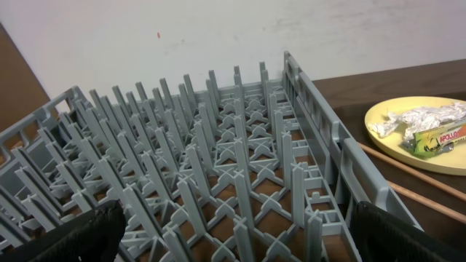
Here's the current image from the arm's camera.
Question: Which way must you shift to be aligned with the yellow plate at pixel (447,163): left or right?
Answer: right

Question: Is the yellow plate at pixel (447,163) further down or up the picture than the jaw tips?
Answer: up

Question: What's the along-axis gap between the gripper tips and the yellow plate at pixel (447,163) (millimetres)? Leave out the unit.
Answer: 175

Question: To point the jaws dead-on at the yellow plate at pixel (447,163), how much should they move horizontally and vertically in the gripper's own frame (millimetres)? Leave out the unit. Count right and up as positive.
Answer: [266, -93]

